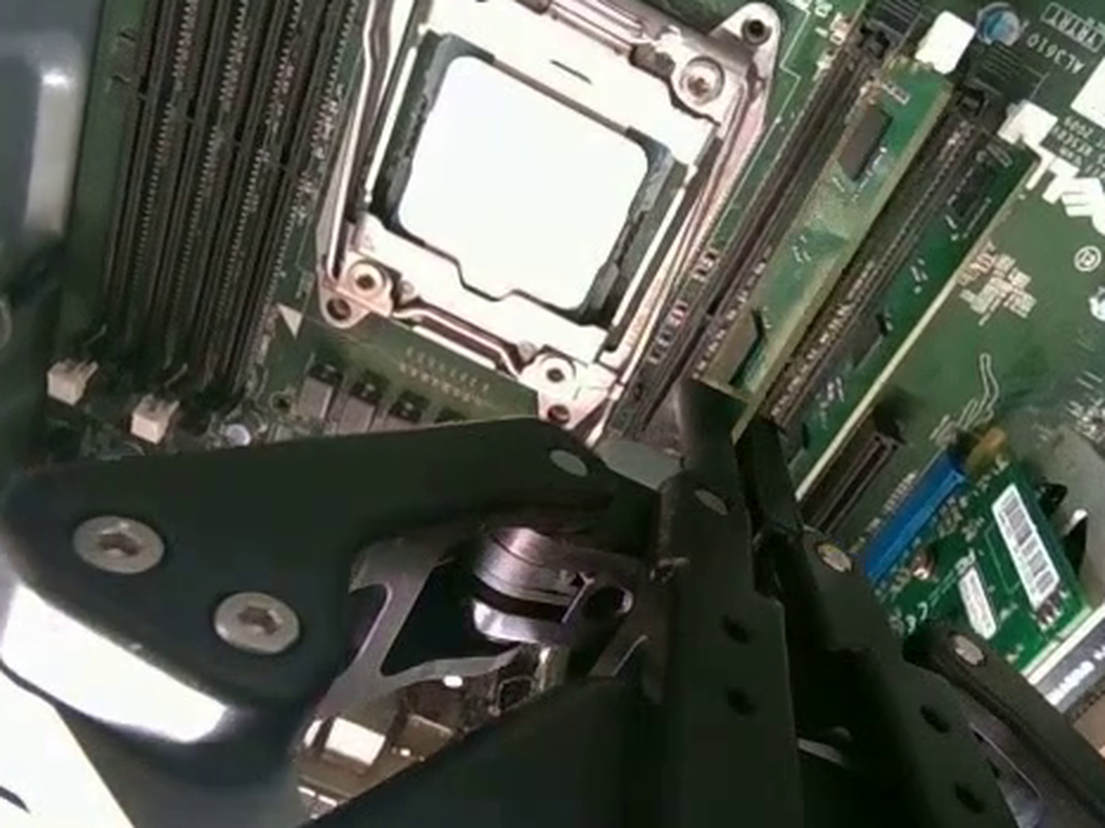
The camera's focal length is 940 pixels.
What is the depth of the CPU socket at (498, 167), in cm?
19.3
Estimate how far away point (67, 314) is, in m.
0.224
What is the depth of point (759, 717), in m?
0.085
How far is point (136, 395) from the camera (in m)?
0.220
